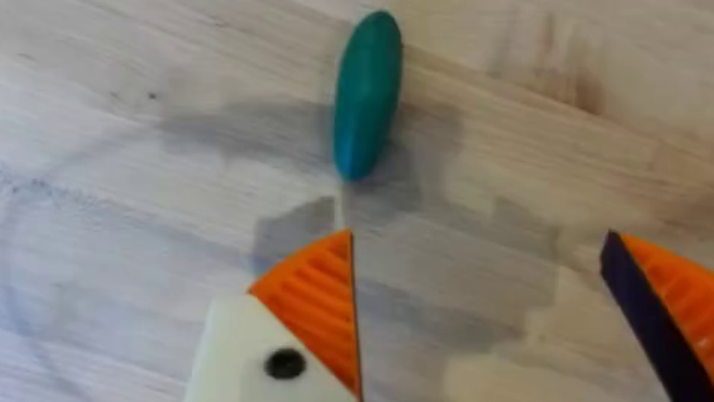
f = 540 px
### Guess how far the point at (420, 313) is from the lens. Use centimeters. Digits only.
32.8

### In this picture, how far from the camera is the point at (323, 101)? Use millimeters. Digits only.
314

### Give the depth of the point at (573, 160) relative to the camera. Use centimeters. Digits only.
33.2

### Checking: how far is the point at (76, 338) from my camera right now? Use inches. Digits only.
12.1

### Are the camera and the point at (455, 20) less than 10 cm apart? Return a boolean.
False

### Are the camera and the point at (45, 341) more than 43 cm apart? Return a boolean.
False

